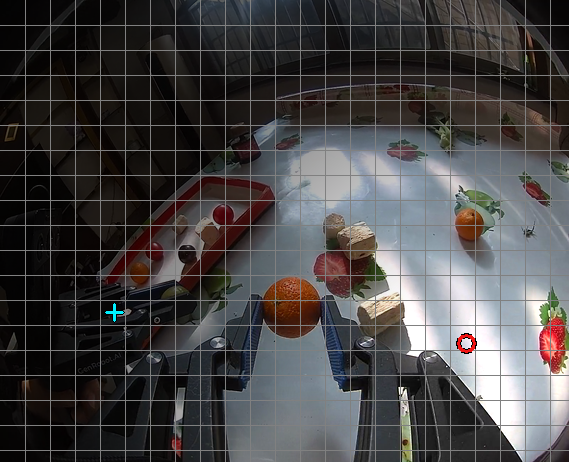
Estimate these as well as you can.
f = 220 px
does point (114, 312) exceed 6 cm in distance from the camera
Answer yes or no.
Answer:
yes
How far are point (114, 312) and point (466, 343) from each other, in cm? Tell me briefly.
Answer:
Around 31.1 cm.
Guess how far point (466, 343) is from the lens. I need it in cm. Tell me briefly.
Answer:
The camera is 12.6 cm from point (466, 343).
